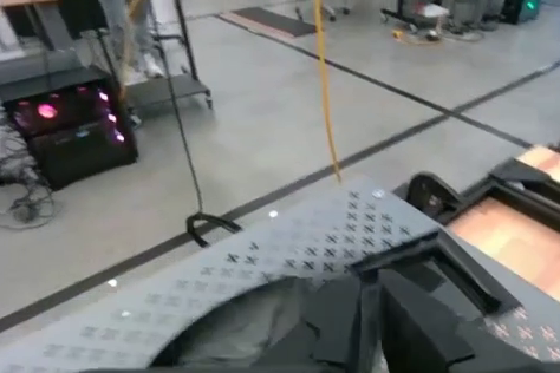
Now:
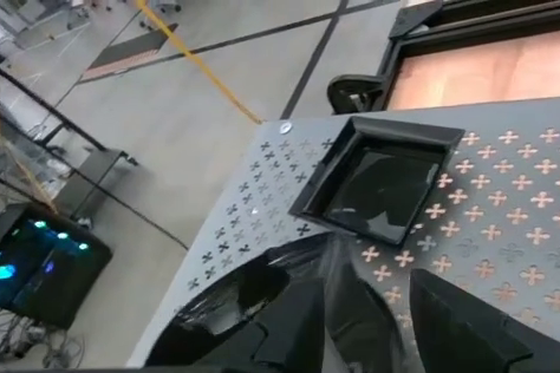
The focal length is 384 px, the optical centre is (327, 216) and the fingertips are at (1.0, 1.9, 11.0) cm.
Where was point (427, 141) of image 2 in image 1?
[484, 290]
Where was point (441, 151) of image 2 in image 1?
[489, 304]
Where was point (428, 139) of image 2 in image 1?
[485, 290]
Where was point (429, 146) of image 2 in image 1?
[482, 293]
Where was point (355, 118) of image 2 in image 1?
[440, 231]
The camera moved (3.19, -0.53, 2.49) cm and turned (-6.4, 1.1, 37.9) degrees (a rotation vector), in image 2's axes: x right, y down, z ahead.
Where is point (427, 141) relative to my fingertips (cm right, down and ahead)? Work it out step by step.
Same point in image 1: (484, 290)
Lens distortion: small
Corrected for the turn = (484, 290) rotated by (6.4, -1.1, -37.9) degrees = (475, 141)
Parallax in x = 475 − 427 = 48 px
Pixels from centre = 475 − 327 = 148 px
Depth = (focal length × move right − pixels from centre × move ahead) / parallax = (384 × 3.19 − 148 × 2.49) / 48 = (1224.96 − 368.52) / 48 = 856.44 / 48 = 17.8 cm
Right of the camera = (x − centre x) × depth / focal length = (427 − 327) × 17.8 / 384 = 4.6 cm
Down from the camera = (y − centre y) × depth / focal length = (141 − 216) × 17.8 / 384 = -3.5 cm
From the fingertips = (right, down, depth) − fingertips = (4.6, -3.5, 17.8) − (1.0, 1.9, 11.0) = (3.6, -5.4, 6.8) cm
Between the fingers? no
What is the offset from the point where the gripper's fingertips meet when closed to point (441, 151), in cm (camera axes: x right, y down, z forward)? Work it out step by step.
Same point in image 1: (489, 304)
Lens distortion: small
Corrected for the turn = (489, 304) rotated by (6.4, -1.1, -37.9) degrees = (486, 149)
Parallax in x = 486 − 441 = 45 px
Pixels from centre = 486 − 327 = 159 px
Depth = (focal length × move right − pixels from centre × move ahead) / parallax = (384 × 3.19 − 159 × 2.49) / 45 = (1224.96 − 395.91) / 45 = 829.05 / 45 = 18.4 cm
Right of the camera = (x − centre x) × depth / focal length = (441 − 327) × 18.4 / 384 = 5.5 cm
Down from the camera = (y − centre y) × depth / focal length = (151 − 216) × 18.4 / 384 = -3.1 cm
From the fingertips = (right, down, depth) − fingertips = (5.5, -3.1, 18.4) − (1.0, 1.9, 11.0) = (4.5, -5.0, 7.4) cm
Between the fingers? no
